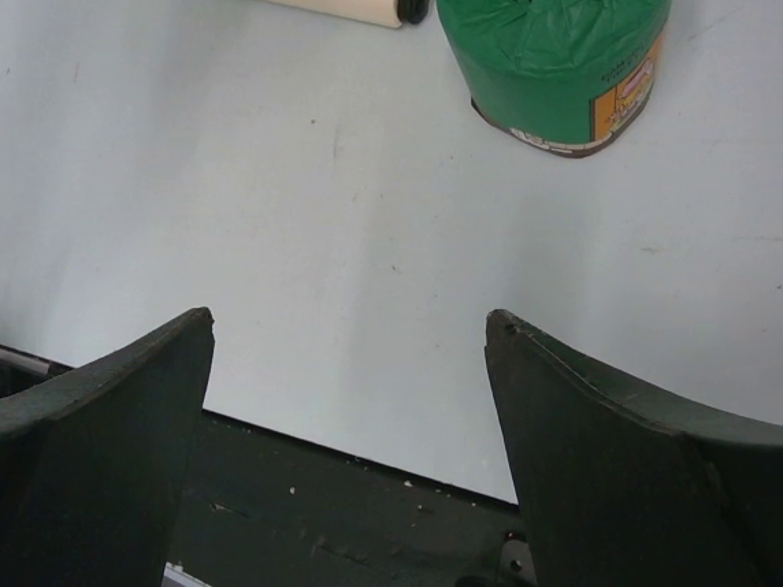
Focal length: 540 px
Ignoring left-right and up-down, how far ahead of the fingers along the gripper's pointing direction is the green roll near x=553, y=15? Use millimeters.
159 mm.

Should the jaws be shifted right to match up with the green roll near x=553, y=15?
Yep.

